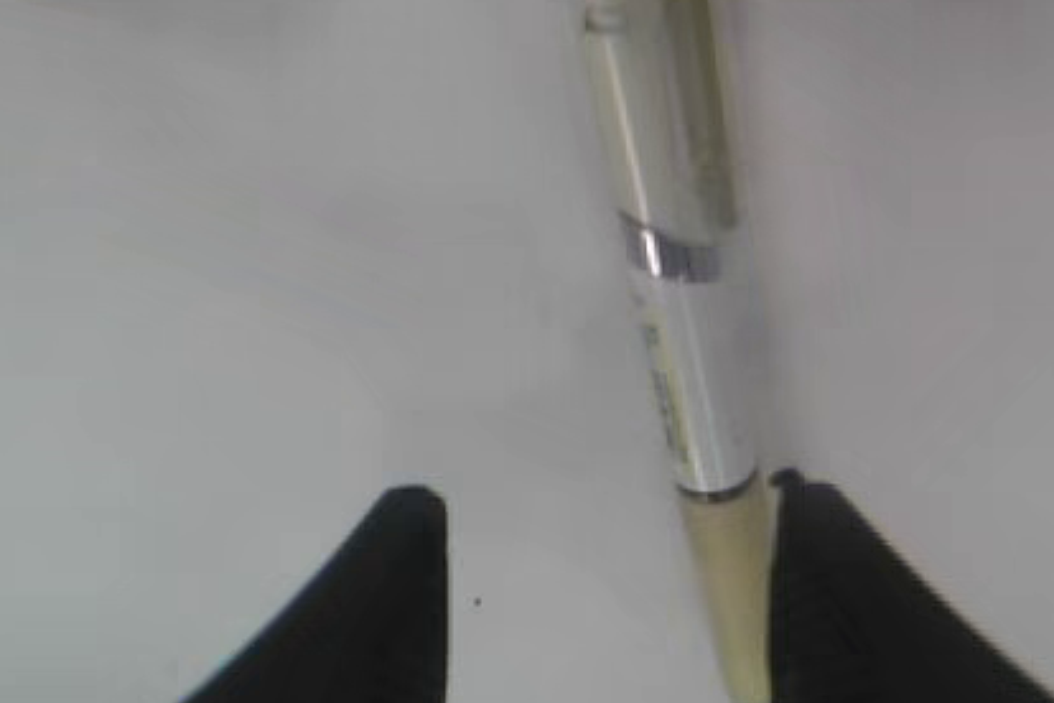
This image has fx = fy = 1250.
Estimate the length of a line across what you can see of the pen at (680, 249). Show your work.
Physical size ~ 1.5 cm
Edge pixels: (630, 261), (739, 237)
Size in the image = sqrt((739 - 630)**2 + (261 - 237)**2) = 112 px
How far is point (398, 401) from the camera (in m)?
0.180
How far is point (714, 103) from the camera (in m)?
0.153
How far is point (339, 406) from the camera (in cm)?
18.2
